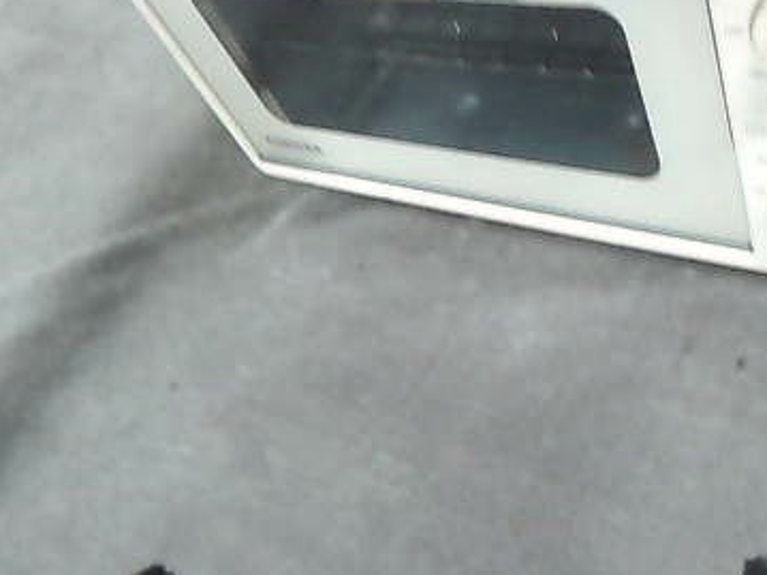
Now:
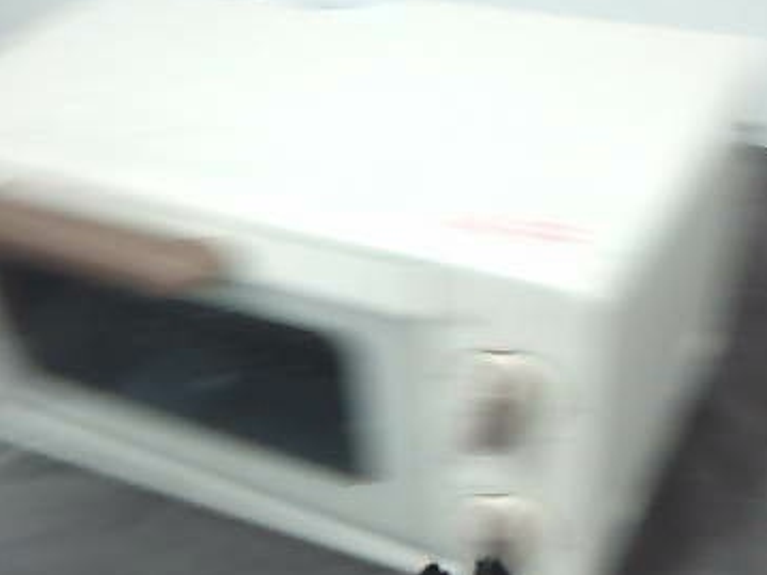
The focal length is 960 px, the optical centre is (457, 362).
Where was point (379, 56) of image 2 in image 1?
out of view
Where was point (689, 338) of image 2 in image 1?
out of view
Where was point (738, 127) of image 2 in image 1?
out of view
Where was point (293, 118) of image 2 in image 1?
out of view
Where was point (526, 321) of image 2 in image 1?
out of view
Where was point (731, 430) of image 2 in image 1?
out of view
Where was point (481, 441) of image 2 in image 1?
out of view
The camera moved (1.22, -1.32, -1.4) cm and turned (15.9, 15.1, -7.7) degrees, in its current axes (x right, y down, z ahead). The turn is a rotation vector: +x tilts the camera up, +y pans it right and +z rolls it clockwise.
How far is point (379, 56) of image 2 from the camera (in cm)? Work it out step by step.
Match in image 1: out of view, so can't triangulate
Depth by eye ≈ 44.3 cm
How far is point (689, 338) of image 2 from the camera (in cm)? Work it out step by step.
Match in image 1: out of view, so can't triangulate
Depth by eye ≈ 45.6 cm
